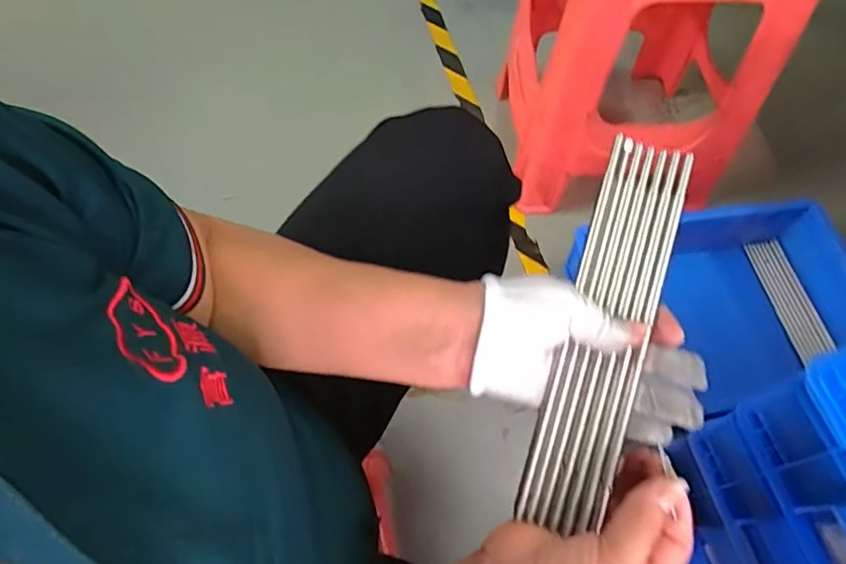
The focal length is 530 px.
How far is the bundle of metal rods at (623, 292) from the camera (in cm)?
33.4
